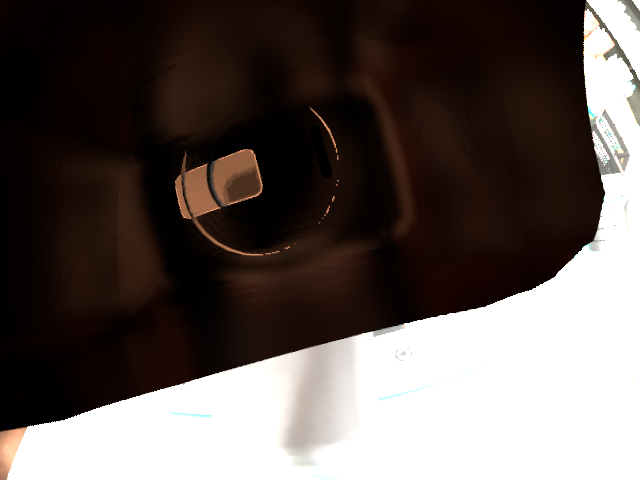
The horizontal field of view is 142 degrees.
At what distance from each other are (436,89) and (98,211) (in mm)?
69

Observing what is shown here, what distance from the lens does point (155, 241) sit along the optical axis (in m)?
0.061

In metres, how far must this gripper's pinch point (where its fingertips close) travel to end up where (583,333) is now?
1.812

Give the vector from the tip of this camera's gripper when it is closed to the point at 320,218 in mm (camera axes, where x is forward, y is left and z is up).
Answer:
(-98, 1, 16)

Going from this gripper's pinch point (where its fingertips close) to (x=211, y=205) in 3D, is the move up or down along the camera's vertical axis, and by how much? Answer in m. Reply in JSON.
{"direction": "up", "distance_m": 0.019}

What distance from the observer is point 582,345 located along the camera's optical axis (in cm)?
87.8

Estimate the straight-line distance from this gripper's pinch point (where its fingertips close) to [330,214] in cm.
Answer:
10.0

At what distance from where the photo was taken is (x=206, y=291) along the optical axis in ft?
0.186

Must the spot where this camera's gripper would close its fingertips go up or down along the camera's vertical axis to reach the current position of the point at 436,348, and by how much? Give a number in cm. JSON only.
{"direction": "down", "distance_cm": 1.9}

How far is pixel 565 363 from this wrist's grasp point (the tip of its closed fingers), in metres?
1.760

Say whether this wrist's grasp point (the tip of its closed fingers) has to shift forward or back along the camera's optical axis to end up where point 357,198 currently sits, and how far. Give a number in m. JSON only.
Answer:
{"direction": "back", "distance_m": 0.099}

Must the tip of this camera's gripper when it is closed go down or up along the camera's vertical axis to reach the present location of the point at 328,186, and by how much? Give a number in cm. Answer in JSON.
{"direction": "up", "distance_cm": 2.3}

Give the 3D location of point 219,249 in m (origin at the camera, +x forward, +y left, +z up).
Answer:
(0.063, 0.026, -0.002)

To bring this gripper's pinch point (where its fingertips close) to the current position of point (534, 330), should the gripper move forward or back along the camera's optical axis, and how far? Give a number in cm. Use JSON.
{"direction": "forward", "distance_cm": 8.1}

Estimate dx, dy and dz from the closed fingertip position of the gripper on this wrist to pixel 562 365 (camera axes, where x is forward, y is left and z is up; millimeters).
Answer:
(733, -1408, -718)

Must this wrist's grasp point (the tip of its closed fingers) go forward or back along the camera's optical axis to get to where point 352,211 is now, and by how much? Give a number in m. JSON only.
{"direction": "back", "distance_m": 0.099}

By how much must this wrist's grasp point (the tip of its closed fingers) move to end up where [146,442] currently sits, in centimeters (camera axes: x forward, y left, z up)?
(0.4, 17.9, -19.7)

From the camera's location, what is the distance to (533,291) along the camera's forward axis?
243mm

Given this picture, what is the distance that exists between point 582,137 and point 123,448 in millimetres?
311
